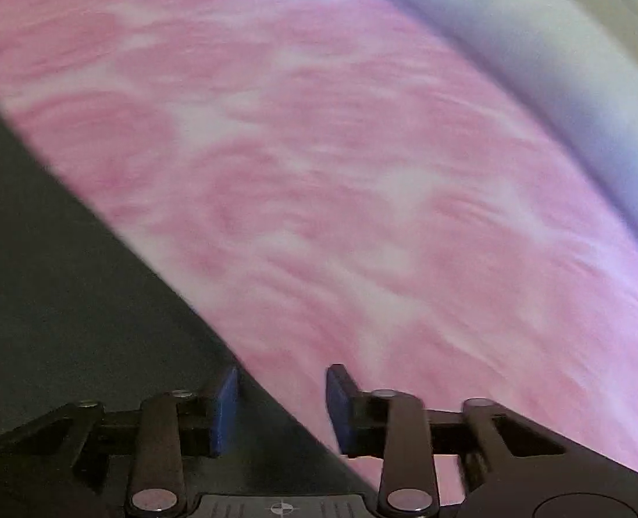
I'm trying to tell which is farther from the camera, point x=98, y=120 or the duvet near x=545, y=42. The duvet near x=545, y=42
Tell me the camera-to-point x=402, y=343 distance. About 21.6 cm
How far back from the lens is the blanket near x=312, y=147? About 27.4 cm
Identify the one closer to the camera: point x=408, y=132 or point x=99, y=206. Point x=99, y=206
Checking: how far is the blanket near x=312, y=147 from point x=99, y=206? About 13.9 cm
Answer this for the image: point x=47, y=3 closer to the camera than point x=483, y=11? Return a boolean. True
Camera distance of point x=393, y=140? About 31.3 cm
